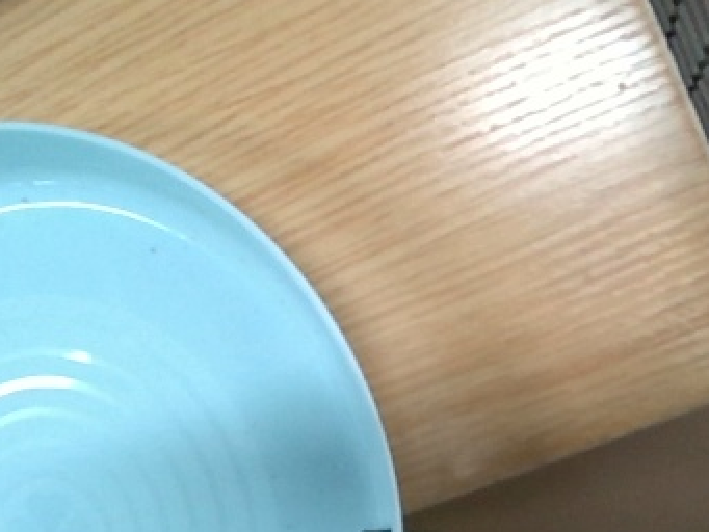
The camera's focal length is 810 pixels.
**Question:** does the spot at pixel (560, 67) exceed 300 mm in distance from the camera
**Answer:** nope

**Question:** Figure out whether the wooden shelf at (558, 185) or the spot at pixel (77, 117) is nearer the camera. Answer in a sentence.
**Answer:** It looks like the wooden shelf at (558, 185) is nearer.

**Question:** How far apart, point to point, are the wooden shelf at (558, 185) and the spot at pixel (77, 117), in mm? Answer in a sentence.
**Answer:** I'd say 111 mm.

**Question:** Estimate the camera's range to the spot at pixel (360, 406). Report lengths in mm. Tell me briefly.
**Answer:** Approximately 157 mm.

**Question:** Under 84 mm from the camera, the spot at pixel (354, 148)?
**Answer:** nope

**Question:** Checking: how far is the spot at pixel (366, 439) from my camera right now, in mm? Tell me briefly.
**Answer:** Somewhere near 158 mm.

**Question:** what depth is the spot at pixel (300, 501) at
Report lengths in mm. Answer in a sentence.
**Answer:** The spot at pixel (300, 501) sits about 167 mm away.

